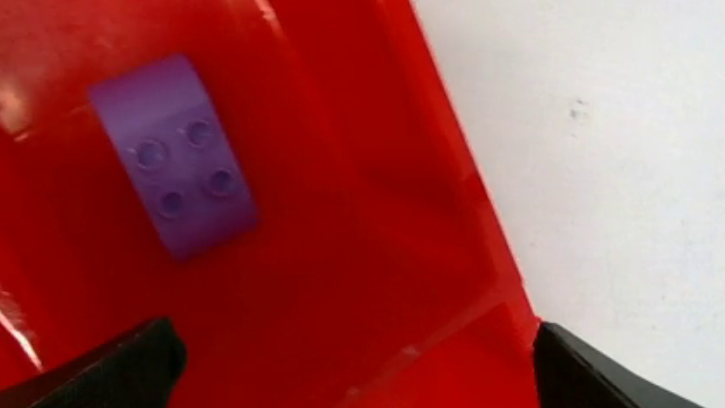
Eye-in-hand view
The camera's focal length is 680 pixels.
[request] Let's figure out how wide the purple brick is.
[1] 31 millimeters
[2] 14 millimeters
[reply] [1] 31 millimeters
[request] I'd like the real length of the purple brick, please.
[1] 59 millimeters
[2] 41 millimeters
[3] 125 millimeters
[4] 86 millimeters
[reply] [1] 59 millimeters
